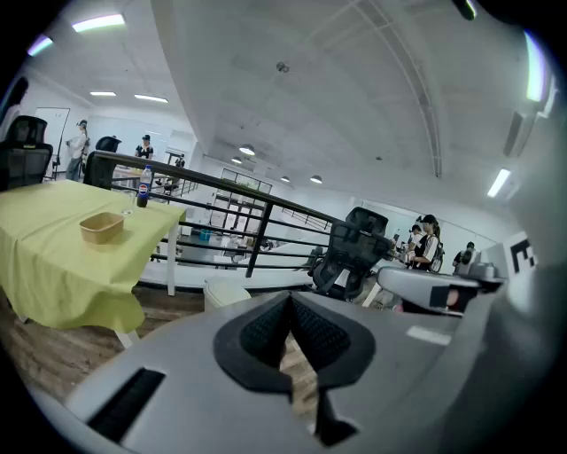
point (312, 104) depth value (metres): 2.5
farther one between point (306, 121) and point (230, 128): point (230, 128)
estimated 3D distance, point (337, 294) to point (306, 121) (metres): 4.1
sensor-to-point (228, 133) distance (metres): 4.3
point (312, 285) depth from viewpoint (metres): 1.7
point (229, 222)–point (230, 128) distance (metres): 4.7
